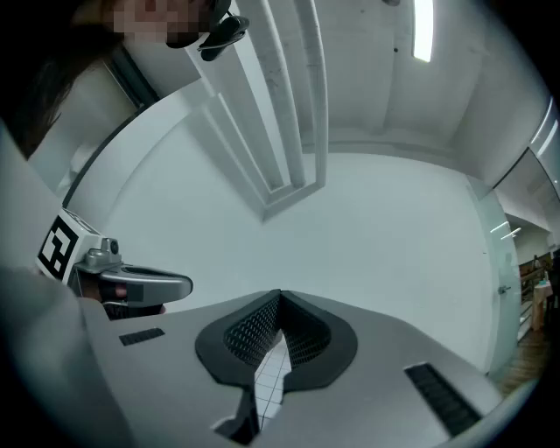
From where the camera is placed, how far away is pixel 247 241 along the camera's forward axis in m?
0.943

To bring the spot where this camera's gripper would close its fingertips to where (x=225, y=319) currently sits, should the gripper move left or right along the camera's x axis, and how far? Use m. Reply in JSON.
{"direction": "left", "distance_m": 0.022}

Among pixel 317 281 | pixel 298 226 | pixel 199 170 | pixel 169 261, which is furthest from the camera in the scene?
pixel 298 226

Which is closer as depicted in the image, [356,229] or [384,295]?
[384,295]

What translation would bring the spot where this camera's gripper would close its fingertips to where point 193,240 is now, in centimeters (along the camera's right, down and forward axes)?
(-36.8, 1.6, 40.0)

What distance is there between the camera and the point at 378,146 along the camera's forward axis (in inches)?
57.48

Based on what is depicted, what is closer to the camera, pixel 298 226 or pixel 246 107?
pixel 246 107

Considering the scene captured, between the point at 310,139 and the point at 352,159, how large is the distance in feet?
2.809

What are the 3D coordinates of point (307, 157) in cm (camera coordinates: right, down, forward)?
(31.1, -78.1, 144.7)

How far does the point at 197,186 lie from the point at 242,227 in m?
0.431

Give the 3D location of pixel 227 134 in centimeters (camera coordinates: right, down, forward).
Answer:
(-31.0, -51.7, 64.4)

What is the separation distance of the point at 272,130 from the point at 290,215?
0.704 meters

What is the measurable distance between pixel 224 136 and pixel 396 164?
5.493 ft

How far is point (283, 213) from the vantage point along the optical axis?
1179 millimetres

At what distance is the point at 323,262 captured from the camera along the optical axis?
35.79 inches

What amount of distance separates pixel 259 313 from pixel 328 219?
3.469 feet

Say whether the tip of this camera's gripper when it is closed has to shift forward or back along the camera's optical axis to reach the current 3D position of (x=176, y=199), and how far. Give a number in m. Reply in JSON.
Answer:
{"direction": "forward", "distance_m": 0.312}

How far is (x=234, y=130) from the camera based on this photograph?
70.5 cm

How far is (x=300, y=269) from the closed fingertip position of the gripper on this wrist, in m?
0.879

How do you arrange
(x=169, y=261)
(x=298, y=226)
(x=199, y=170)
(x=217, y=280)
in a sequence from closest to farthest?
(x=169, y=261)
(x=199, y=170)
(x=217, y=280)
(x=298, y=226)

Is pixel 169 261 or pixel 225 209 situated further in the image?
pixel 225 209

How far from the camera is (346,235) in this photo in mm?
946

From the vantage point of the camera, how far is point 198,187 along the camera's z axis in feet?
1.693

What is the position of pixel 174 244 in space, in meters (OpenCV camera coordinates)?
(-0.401, 0.077, 0.417)

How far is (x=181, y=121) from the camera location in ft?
1.219

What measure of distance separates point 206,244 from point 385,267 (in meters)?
1.128

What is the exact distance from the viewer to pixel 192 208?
0.498 metres
